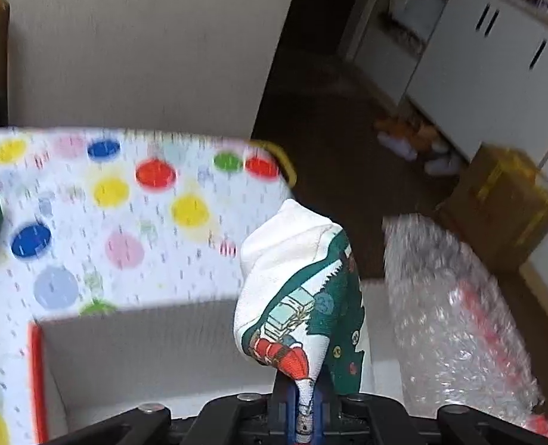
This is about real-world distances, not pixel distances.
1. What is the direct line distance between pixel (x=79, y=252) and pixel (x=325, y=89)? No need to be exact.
Around 2.3 metres
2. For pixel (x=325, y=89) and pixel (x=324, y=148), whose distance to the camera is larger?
Pixel (x=325, y=89)
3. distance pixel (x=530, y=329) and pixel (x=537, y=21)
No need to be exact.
Around 1.3 metres
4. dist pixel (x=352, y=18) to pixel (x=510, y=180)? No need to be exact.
Around 1.7 metres
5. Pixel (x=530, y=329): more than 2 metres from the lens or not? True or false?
False
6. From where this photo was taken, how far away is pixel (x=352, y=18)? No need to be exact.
Around 2.7 metres
